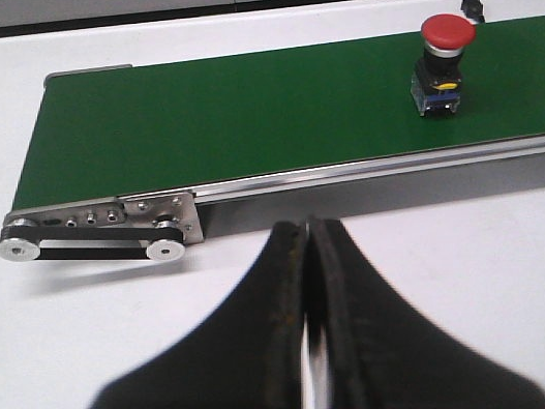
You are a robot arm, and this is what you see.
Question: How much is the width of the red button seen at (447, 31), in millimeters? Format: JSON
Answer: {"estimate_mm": 36}

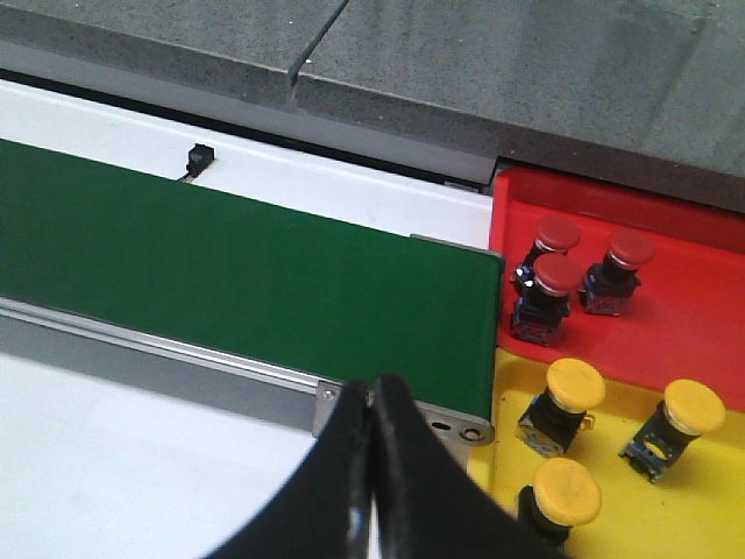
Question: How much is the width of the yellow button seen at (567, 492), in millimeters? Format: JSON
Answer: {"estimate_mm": 36}

